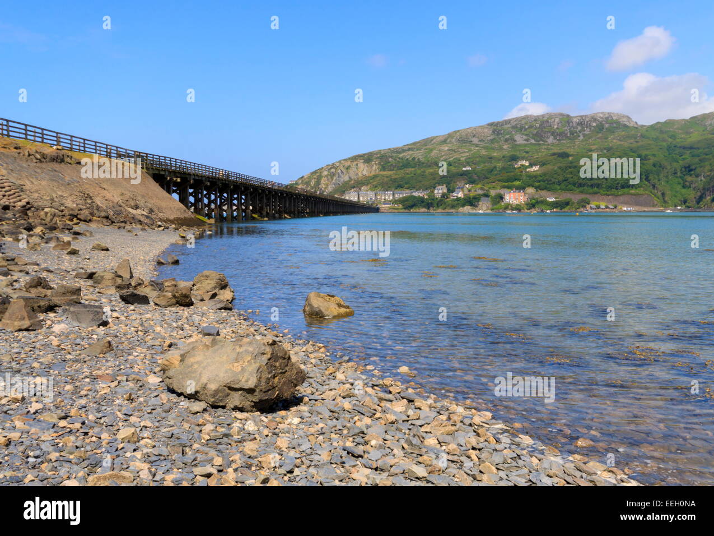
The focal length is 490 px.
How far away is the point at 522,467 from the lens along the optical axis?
655cm

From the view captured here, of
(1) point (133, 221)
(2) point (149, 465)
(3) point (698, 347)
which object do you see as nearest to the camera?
(2) point (149, 465)

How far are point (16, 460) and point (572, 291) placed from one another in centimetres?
2315

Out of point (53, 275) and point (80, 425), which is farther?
point (53, 275)

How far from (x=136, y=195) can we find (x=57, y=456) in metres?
56.5

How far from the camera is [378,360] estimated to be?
478 inches

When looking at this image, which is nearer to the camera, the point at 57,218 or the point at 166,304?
the point at 166,304

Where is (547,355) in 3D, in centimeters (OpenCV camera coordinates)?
(501, 230, 1283)

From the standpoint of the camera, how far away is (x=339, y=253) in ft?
144

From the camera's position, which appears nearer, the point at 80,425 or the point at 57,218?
the point at 80,425

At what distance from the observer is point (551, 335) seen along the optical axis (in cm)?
1506

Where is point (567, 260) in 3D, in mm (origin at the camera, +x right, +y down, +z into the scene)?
(16662, -548, 38694)

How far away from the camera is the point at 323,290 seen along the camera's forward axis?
77.8 feet

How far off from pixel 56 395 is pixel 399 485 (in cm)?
559

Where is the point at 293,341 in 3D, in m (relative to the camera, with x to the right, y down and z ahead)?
(-1.79, 2.06, 13.80)

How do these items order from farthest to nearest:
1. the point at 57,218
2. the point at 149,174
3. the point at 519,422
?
the point at 149,174, the point at 57,218, the point at 519,422

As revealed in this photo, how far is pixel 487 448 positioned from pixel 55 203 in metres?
45.5

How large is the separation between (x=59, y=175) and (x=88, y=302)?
126 feet

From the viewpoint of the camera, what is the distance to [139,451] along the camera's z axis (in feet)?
20.1

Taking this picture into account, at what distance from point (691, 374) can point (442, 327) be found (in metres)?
6.80

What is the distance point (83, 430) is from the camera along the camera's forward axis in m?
6.56

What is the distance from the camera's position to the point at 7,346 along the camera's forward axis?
1005 centimetres

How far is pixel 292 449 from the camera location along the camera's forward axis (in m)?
6.60
